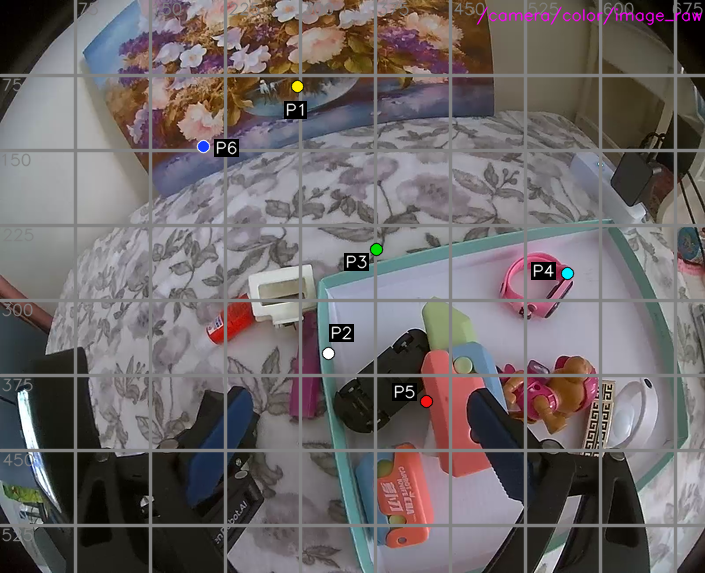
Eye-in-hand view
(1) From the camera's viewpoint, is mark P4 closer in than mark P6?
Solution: yes
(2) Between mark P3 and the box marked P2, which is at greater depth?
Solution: mark P3
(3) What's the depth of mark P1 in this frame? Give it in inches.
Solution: 10.7
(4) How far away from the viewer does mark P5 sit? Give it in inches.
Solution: 6.7
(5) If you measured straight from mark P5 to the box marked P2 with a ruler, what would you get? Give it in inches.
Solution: 2.9
